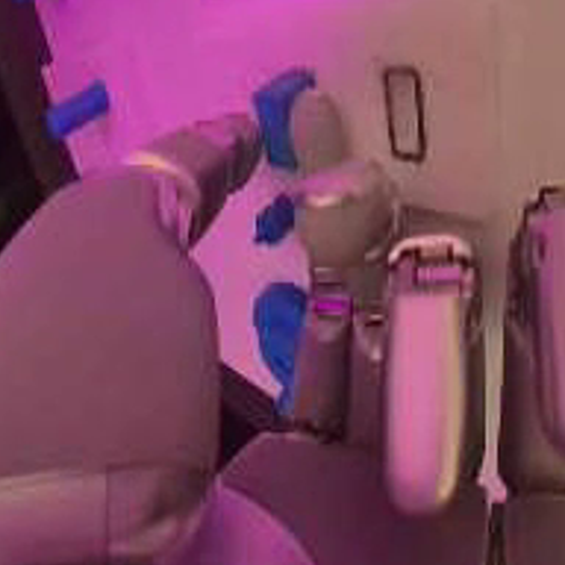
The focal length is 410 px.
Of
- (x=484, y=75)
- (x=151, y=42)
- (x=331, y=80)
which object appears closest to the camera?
(x=484, y=75)

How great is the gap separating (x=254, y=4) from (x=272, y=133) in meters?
0.04

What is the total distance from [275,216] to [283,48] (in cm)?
5.9

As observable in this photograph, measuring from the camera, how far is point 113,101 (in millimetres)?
211

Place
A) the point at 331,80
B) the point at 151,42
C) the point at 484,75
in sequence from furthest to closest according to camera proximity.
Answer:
the point at 151,42 → the point at 331,80 → the point at 484,75

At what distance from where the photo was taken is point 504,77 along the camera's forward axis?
0.09 metres

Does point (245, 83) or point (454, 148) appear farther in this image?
point (245, 83)

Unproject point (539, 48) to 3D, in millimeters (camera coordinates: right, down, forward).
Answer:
(65, -45, 79)

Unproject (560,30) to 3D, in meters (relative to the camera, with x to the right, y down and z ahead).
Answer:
(0.069, -0.047, 0.074)

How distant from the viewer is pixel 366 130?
0.12 metres

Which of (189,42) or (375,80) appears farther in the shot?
(189,42)

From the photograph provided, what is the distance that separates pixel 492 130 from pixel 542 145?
0.048 feet

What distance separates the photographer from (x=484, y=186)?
104mm

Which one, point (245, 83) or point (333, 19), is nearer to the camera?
point (333, 19)

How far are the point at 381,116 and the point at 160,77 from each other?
0.373 feet

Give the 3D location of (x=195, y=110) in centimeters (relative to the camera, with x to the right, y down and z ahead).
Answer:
(-3.9, -6.1, 16.6)

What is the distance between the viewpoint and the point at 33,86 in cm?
30.9

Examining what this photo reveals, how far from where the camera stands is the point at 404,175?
0.12 meters

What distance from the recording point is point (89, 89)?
0.20m

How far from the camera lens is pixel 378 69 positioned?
0.348 feet

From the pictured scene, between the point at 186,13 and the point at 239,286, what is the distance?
4.99 inches

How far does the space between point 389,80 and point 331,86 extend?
0.02m

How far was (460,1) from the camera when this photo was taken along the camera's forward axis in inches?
3.31
